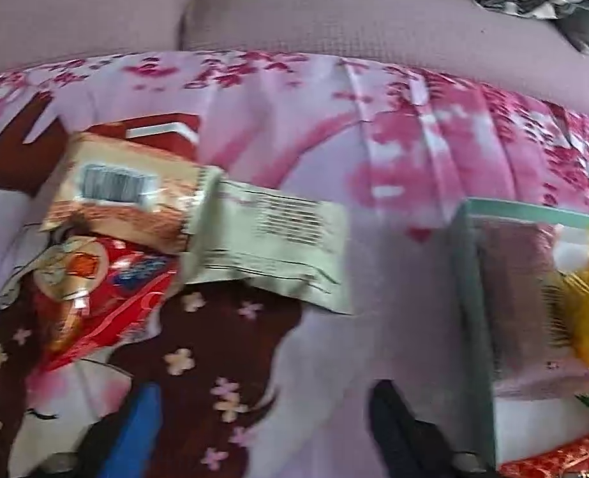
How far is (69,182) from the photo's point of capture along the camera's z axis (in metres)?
0.159

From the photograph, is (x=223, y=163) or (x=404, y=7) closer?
(x=223, y=163)

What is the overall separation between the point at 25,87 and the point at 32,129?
0.079 m

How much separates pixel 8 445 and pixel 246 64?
316 millimetres

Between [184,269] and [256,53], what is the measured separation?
23.1 centimetres

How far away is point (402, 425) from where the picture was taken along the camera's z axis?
8.7 cm

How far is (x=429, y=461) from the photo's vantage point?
0.239 feet

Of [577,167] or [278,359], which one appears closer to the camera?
[278,359]

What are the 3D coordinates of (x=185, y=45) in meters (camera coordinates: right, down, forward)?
(-0.112, -0.214, 0.379)

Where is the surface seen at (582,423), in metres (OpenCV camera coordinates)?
(0.175, 0.100, 0.166)

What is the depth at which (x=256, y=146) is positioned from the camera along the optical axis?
0.251 metres

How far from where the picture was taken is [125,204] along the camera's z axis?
0.169 m

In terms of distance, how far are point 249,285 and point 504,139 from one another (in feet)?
0.784

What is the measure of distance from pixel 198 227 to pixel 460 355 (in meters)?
0.149

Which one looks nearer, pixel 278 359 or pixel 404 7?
pixel 278 359

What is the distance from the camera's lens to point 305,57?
12.50 inches

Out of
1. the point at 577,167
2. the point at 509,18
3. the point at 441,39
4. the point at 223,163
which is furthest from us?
the point at 509,18

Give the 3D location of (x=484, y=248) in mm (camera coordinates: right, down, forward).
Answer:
(100, 3, 190)

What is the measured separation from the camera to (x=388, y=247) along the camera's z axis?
21.9cm

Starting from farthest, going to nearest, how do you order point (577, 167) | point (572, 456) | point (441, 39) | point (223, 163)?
point (441, 39)
point (577, 167)
point (223, 163)
point (572, 456)

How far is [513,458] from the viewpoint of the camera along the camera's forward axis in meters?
0.157

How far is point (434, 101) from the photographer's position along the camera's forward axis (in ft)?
0.982
